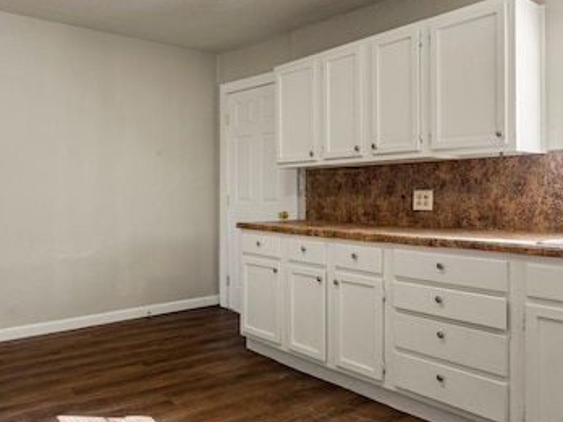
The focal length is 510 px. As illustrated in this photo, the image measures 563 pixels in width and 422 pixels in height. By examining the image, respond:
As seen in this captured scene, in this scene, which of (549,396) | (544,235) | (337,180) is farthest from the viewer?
(337,180)

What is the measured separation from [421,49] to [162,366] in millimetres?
2475

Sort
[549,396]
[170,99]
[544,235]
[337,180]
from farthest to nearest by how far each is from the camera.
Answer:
1. [170,99]
2. [337,180]
3. [544,235]
4. [549,396]

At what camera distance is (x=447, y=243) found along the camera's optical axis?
2482mm

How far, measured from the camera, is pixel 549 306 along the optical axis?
2205mm

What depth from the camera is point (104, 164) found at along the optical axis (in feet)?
13.7

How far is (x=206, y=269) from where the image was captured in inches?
194

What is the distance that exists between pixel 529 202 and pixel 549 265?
80cm

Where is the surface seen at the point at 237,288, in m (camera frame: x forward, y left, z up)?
(4.78, 0.44, -0.73)

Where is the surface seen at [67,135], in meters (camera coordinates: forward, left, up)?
(3.93, 1.76, 0.62)

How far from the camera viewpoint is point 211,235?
16.2 feet

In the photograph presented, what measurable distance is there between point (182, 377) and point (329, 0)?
108 inches

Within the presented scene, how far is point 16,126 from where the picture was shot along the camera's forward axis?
144 inches

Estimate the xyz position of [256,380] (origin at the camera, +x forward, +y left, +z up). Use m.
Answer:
(3.07, 0.16, -1.02)

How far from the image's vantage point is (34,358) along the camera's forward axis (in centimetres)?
329

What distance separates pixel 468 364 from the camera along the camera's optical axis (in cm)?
246

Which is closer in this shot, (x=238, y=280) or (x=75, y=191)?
(x=75, y=191)

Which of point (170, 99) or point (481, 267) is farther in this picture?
point (170, 99)

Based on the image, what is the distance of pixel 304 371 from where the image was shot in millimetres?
3261

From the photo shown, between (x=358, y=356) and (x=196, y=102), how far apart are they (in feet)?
9.65

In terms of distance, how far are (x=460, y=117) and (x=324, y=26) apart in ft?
5.45

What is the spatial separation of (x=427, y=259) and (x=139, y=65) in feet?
10.1

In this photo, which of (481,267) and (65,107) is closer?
(481,267)
